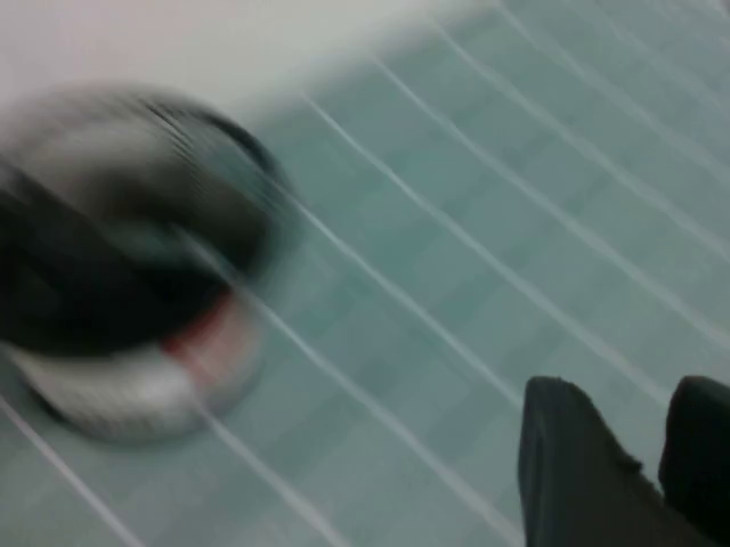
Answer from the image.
Prompt: Give me the range from the camera to the spot at pixel <690, 315>.
Response: Its depth is about 327 mm.

Prompt: Give me the range from the camera to the spot at pixel <535, 307>.
Response: Its depth is about 315 mm.

Prompt: Give me the range from the camera to the spot at pixel <615, 78>.
Response: Its depth is about 387 mm.

Prompt: Give me the range from the camera to the spot at pixel <697, 282>.
Response: Its depth is about 336 mm.

